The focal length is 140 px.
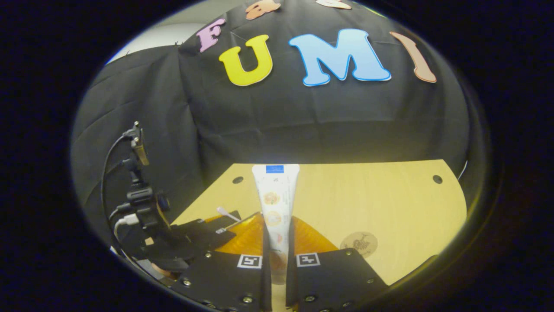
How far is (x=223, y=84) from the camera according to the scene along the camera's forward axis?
665mm

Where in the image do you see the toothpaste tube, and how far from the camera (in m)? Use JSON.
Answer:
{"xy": [276, 195], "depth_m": 0.106}

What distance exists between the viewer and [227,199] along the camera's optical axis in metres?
0.505

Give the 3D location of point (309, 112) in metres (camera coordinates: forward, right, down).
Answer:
(0.566, 0.139, -0.235)

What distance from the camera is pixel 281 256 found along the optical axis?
0.118 meters

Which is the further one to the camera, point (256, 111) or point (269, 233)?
point (256, 111)

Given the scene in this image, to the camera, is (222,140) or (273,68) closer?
(273,68)

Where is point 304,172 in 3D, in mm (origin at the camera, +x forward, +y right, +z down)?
(567, 112, 57)

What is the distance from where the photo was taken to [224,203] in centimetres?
48.1

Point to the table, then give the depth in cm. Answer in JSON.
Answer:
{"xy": [381, 195], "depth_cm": 33.1}

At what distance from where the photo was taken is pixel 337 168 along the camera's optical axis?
1.739 ft

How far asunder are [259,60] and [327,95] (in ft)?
1.302

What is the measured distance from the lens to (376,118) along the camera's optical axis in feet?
1.381

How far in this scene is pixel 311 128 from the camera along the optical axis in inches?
23.62

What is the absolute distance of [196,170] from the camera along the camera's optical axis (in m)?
0.895

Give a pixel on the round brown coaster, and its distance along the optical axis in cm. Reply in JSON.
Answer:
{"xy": [358, 243], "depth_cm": 22.2}

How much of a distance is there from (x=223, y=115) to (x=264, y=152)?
0.364 m

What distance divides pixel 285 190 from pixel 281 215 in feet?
0.092

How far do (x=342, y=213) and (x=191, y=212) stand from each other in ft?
1.823

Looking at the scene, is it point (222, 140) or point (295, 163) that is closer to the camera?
point (295, 163)
